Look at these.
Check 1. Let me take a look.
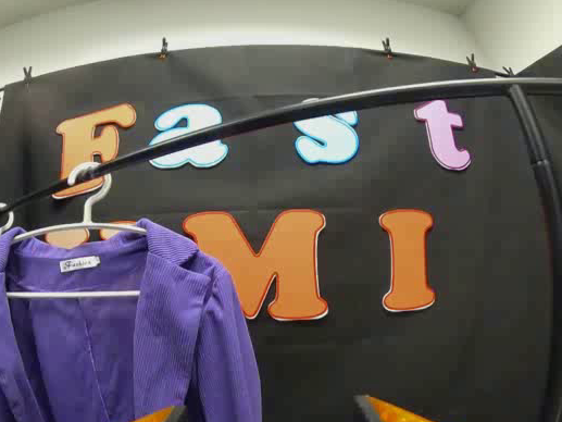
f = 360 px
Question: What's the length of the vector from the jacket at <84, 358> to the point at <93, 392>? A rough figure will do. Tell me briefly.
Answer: About 60 millimetres apart.

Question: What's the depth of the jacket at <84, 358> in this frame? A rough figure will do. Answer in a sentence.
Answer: The camera is 385 millimetres from the jacket at <84, 358>.

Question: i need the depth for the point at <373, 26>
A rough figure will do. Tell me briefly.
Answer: Approximately 1515 millimetres.

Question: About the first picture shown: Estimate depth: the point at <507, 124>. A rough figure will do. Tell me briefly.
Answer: About 1070 millimetres from the camera.

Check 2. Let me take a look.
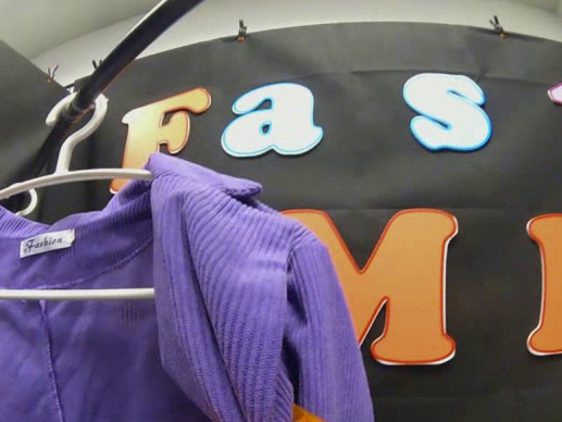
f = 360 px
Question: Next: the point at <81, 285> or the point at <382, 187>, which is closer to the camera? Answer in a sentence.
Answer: It looks like the point at <81, 285> is nearer.

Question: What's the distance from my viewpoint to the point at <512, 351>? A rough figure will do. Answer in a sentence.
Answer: The depth is 481 millimetres.

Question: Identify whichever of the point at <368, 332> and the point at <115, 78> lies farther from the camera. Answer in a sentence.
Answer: The point at <368, 332> sits farther back.

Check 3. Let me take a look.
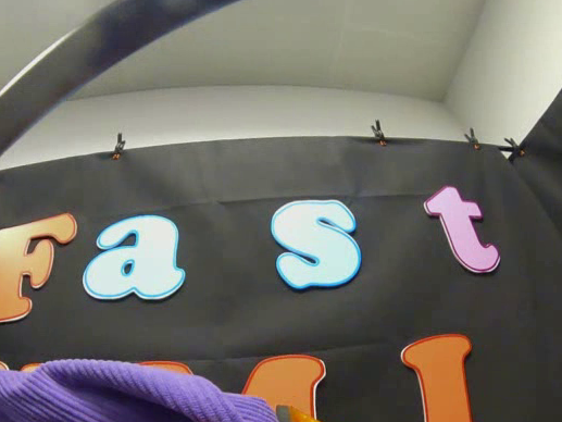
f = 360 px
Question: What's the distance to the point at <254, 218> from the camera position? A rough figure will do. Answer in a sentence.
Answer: I'd estimate 806 millimetres.

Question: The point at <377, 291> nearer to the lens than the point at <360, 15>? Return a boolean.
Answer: True

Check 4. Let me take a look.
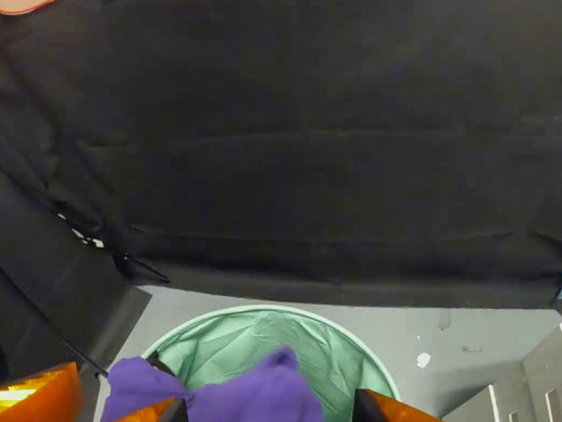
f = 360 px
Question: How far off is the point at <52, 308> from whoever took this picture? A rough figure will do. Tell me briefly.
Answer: 814 millimetres from the camera.

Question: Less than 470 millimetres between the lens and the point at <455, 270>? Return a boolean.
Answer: False

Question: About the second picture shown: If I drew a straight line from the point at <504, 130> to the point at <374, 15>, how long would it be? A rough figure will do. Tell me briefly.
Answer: Approximately 938 millimetres.

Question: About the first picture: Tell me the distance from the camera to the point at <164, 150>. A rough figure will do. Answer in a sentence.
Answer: It's about 385 millimetres away.

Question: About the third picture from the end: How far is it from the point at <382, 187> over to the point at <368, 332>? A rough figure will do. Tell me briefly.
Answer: Close to 314 millimetres.

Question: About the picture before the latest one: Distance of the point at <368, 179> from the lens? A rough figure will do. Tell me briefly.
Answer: Roughly 931 millimetres.

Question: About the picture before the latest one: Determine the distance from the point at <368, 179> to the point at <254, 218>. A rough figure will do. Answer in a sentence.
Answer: I get 344 millimetres.

